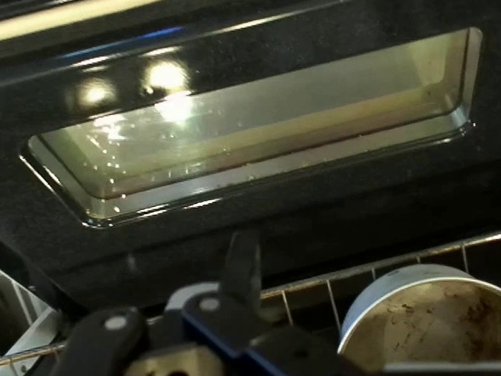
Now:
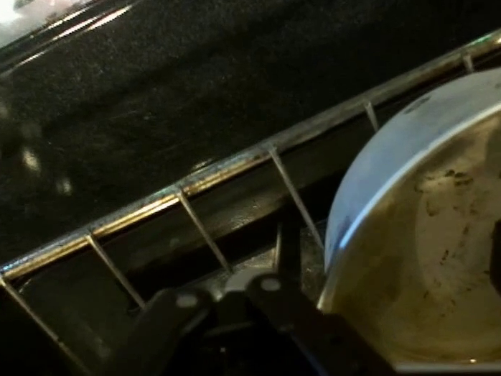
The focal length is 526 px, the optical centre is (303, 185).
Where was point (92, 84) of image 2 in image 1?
[221, 220]
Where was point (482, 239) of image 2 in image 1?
[415, 341]
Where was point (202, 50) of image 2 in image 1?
[284, 213]
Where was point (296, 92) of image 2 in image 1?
[329, 243]
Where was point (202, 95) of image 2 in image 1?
[275, 236]
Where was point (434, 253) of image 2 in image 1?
[394, 344]
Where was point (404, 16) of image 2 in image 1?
[400, 213]
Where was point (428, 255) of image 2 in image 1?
[390, 344]
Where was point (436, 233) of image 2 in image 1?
[396, 334]
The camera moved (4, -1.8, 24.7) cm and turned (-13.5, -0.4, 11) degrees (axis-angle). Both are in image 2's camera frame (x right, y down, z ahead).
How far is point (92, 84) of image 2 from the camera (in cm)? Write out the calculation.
In image 1: (221, 220)
Lens distortion: small
With the camera's turn undone = (221, 220) rotated by (13.5, 0.4, -11) degrees = (220, 111)
Disparity in x = 220 - 92 = 128 px
Pixels from centre = 220 - 303 = -83 px
Depth = (focal length * move right - pixels from centre * move ahead) / disparity = (526 * 4 - (-83) * 24.7) / 128 = (2104 - (-2050.1)) / 128 = 4154.1 / 128 = 32.5 cm
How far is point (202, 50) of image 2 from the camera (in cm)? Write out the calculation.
In image 1: (284, 213)
Lens distortion: small
With the camera's turn undone = (284, 213) rotated by (13.5, 0.4, -11) degrees = (281, 92)
Disparity in x = 281 - 202 = 79 px
Pixels from centre = 281 - 303 = -22 px
Depth = (focal length * move right - pixels from centre * move ahead) / disparity = (526 * 4 - (-22) * 24.7) / 79 = (2104 - (-543.4)) / 79 = 2647.4 / 79 = 33.5 cm
